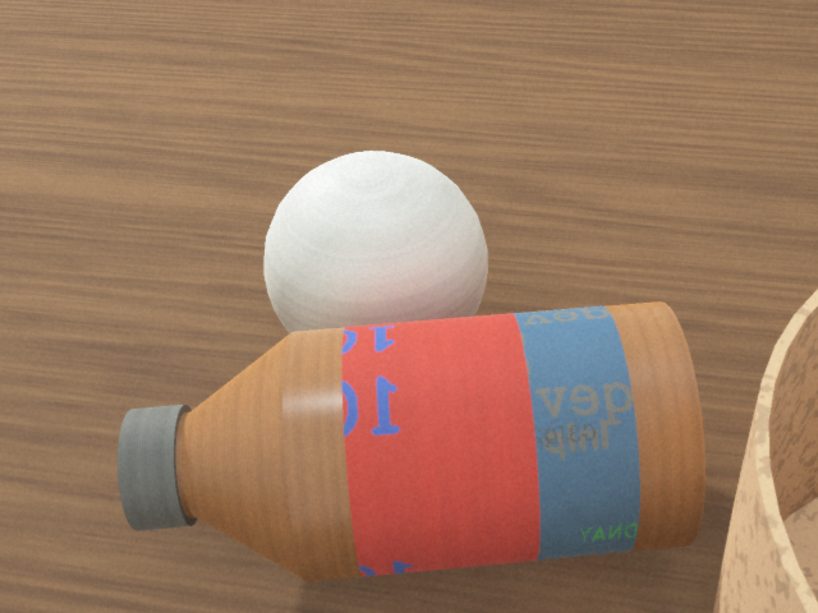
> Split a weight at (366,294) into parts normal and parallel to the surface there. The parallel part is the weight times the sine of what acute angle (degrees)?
~63 deg
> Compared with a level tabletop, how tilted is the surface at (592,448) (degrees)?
~50 deg
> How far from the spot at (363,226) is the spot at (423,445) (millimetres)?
~73 mm
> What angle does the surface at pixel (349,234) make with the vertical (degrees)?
~54 deg
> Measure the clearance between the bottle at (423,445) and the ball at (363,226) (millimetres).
~6 mm
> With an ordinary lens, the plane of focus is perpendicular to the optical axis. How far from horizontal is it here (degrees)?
~48 deg
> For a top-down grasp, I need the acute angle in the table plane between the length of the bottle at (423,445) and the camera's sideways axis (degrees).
~3 deg
